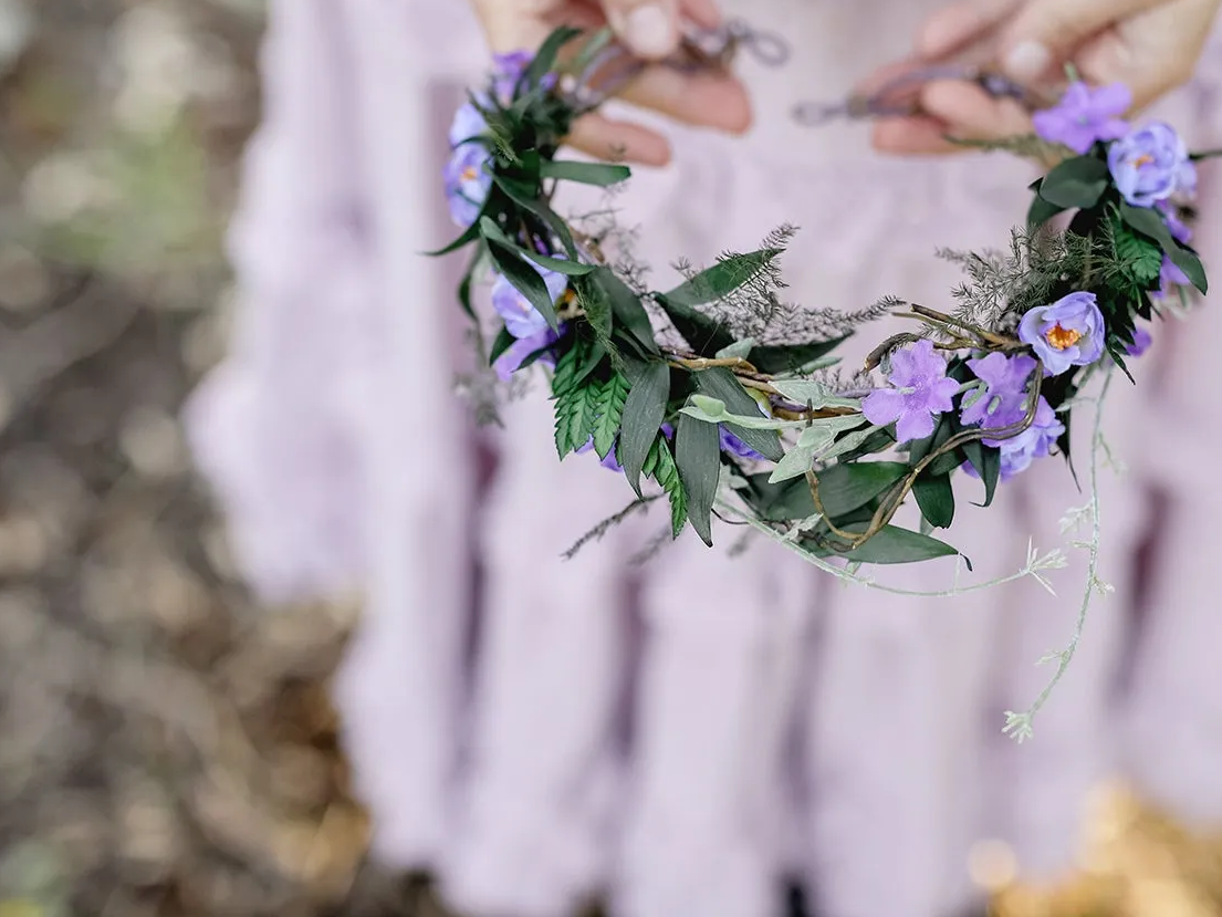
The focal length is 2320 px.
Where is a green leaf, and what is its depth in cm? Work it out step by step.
Position in the image: (834, 490)
Opposite edges: (758, 510), (911, 468)
Size in pixels = sqrt((911 - 758)^2 + (510 - 468)^2) = 159 px
Physical size ≈ 4.2 cm
Distance = focal length * physical size / size in pixels = 2320 * 4.2 / 159 = 61.3 cm
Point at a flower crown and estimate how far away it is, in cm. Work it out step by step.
Position in the image: (775, 361)
Opposite edges: (459, 294), (1205, 289)
Size in pixels = sqrt((1205 - 459)^2 + (294 - 289)^2) = 746 px
Physical size ≈ 19.9 cm
Distance = focal length * physical size / size in pixels = 2320 * 19.9 / 746 = 61.9 cm
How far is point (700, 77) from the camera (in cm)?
74.1
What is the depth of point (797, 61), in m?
0.785
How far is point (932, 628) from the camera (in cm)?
91.1
